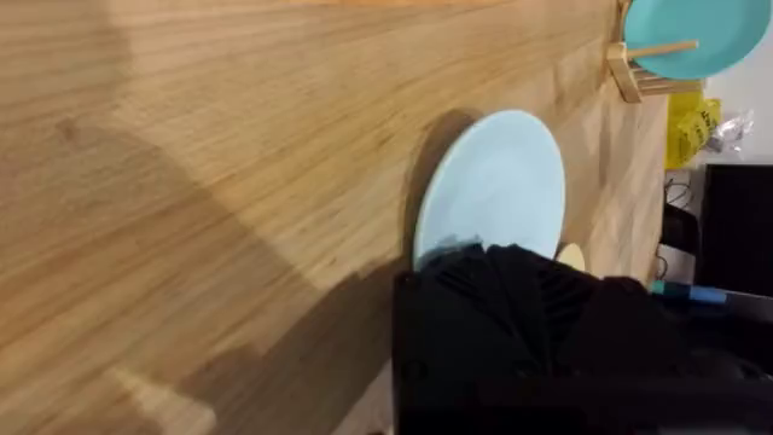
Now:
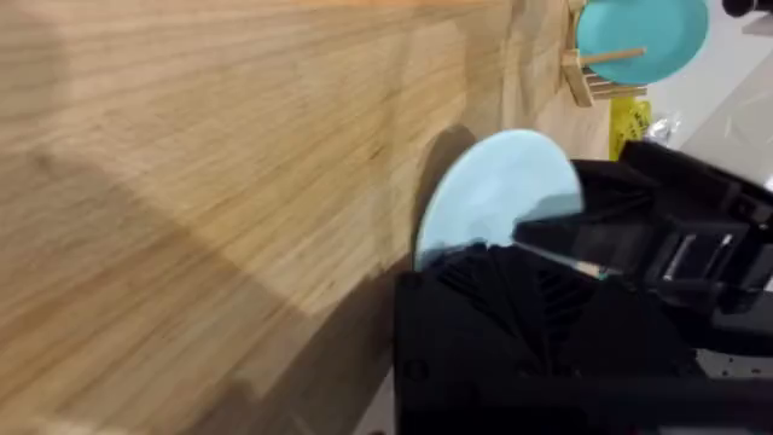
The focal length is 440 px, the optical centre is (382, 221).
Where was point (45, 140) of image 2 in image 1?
[70, 116]
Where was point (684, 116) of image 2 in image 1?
[756, 115]
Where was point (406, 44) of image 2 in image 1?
[421, 36]
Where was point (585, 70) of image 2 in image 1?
[632, 64]
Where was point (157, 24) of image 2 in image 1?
[171, 18]
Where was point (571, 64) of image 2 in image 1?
[616, 58]
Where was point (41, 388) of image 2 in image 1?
[62, 322]
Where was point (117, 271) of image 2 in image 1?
[129, 230]
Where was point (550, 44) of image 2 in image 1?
[591, 37]
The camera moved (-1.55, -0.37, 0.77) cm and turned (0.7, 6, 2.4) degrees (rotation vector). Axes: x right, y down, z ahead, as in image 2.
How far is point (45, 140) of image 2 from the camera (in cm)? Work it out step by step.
Match in image 1: (70, 116)
Lens distortion: small
With the camera's turn undone = (70, 116) rotated by (-0.7, -6, -2.4) degrees = (-9, 128)
Disparity in x = -9 - 45 = -54 px
Pixels from centre = -9 - 382 = -391 px
Depth = (focal length * move right - pixels from centre * move ahead) / disparity = (440 * (-1.55) - (-391) * 0.77) / (-54) = (-682 - (-301.07)) / (-54) = -380.93 / (-54) = 7.1 cm
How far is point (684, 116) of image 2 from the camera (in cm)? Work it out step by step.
Match in image 1: (756, 115)
Lens distortion: small
With the camera's turn undone = (756, 115) rotated by (-0.7, -6, -2.4) degrees = (678, 115)
Disparity in x = 678 - 684 = -6 px, too small to triangulate
Depth by eye ~ 207.7 cm
